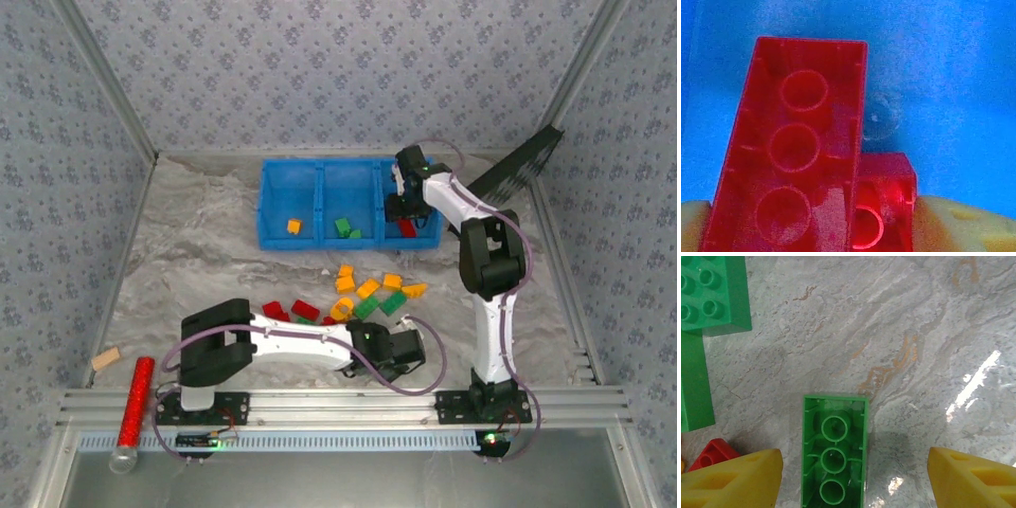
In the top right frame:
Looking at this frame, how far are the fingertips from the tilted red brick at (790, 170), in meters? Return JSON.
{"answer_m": 0.016}
